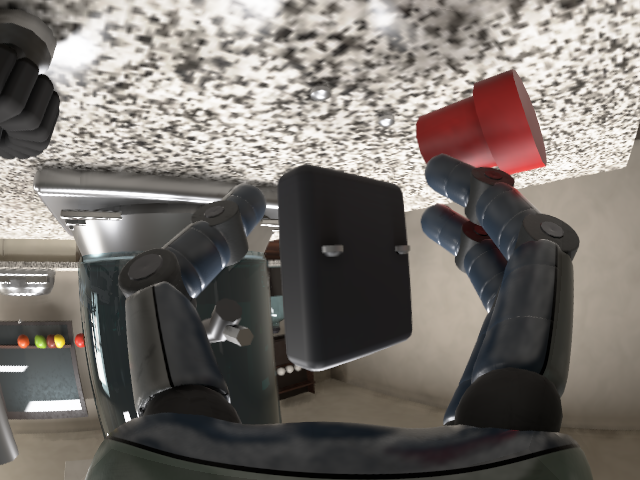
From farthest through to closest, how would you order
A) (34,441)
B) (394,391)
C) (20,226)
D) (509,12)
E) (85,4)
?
(394,391) → (34,441) → (20,226) → (509,12) → (85,4)

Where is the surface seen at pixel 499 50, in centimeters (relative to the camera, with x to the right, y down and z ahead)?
(9.6, -10.1, 12.3)

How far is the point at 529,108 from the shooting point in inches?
4.01

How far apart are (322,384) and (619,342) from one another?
451.7 cm

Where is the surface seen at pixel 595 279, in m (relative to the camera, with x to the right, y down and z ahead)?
(2.772, 0.397, 2.216)

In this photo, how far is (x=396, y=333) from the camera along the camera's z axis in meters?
0.184

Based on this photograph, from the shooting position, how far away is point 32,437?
2054mm

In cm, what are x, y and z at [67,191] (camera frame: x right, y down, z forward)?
(-24.0, -4.6, 22.2)

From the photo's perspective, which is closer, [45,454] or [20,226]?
[20,226]

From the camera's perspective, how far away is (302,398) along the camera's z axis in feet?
14.457

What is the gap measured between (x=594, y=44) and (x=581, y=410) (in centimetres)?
388.1

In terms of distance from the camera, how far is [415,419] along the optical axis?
3360mm

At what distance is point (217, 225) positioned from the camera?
0.101m

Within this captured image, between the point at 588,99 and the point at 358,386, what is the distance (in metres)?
5.296

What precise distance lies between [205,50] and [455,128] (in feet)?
0.398

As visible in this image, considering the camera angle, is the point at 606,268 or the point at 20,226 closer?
the point at 20,226

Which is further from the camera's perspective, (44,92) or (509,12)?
(509,12)

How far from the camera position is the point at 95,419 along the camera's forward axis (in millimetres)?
2777

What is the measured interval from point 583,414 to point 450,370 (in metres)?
1.850

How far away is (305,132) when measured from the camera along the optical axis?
231mm

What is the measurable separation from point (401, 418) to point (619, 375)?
271.7 centimetres

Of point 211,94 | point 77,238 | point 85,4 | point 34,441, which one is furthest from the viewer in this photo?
point 34,441

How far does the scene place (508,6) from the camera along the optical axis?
0.297 feet
